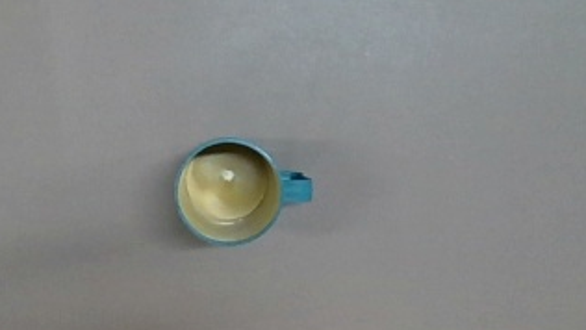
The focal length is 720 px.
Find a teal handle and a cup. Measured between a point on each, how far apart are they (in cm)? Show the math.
Teal handle: at (295, 184), depth ≈ 61.0 cm
Cup: at (232, 190), depth ≈ 63.0 cm
Gap in the image plane ≈ 5.3 cm
Depth gap = 63.0 − 61.0 = 2.0 cm
Total distance = √(gap in the image plane² + depth gap²) = √(5.3² + 2.0²) = 5.7 cm
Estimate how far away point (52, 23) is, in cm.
61.3
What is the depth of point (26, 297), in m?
0.658
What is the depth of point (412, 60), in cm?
61.7
